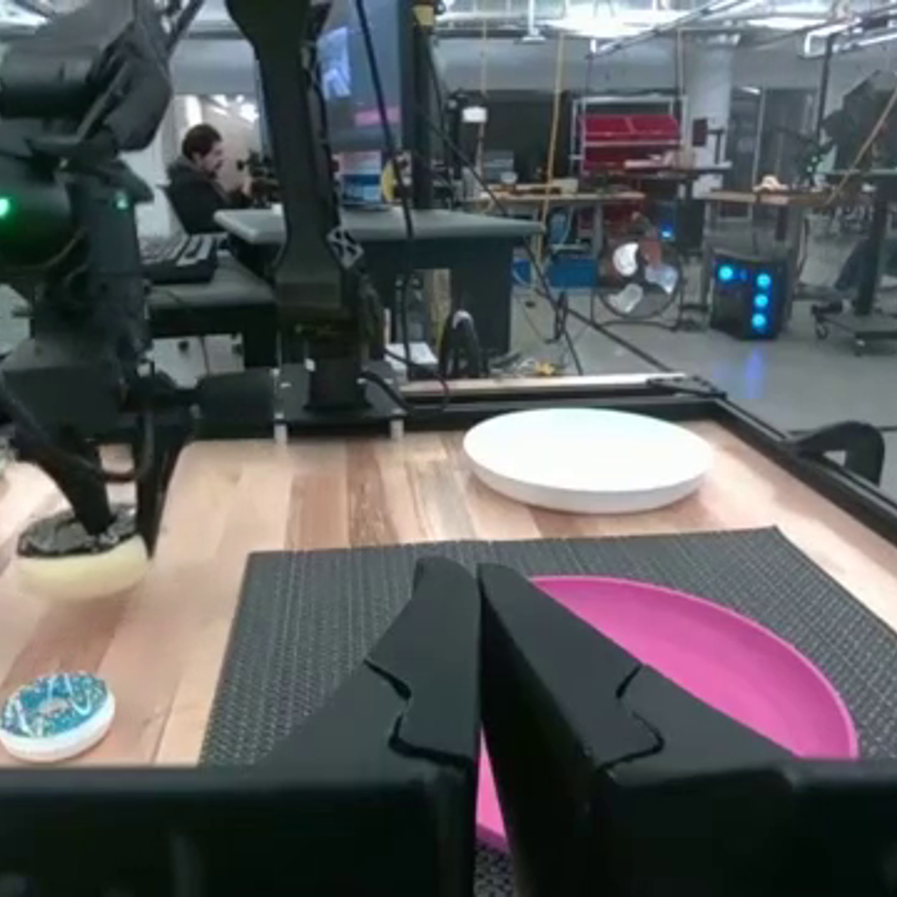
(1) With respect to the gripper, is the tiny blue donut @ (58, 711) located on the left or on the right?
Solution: Relative to the end effector, the tiny blue donut @ (58, 711) falls on the left.
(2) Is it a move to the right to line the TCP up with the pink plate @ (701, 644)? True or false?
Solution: true
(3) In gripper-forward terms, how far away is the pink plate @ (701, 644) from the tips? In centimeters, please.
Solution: Looking down the gripper's axis, the fingertips are behind the pink plate @ (701, 644) by 24.5 centimeters.
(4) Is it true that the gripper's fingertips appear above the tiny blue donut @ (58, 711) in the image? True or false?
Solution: True.
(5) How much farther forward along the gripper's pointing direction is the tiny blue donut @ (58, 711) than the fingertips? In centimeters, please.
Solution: The axial distance from the jaws to the tiny blue donut @ (58, 711) is 19.6 centimeters.
